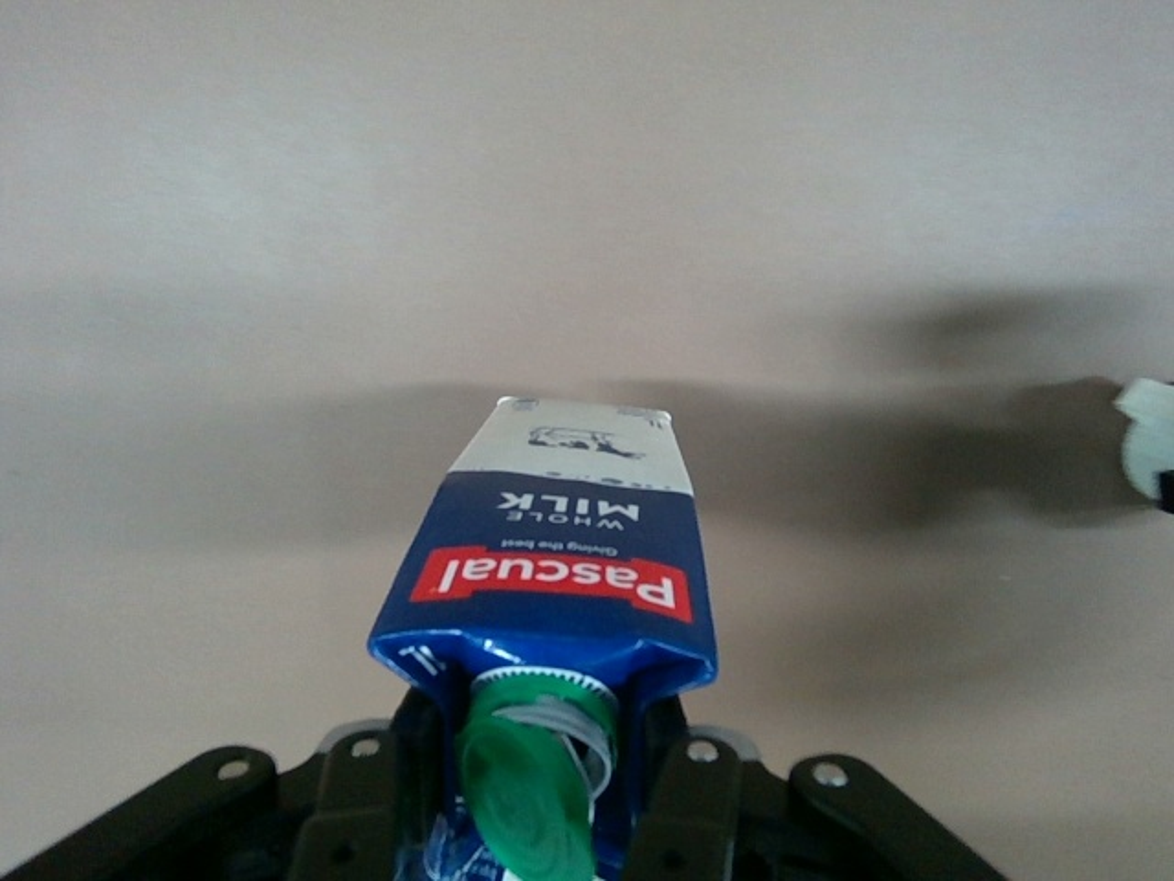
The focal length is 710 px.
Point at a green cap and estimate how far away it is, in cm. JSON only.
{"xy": [523, 784], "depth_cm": 12.3}
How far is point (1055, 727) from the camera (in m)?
0.477
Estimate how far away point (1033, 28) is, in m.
0.361
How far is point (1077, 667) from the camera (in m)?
0.463
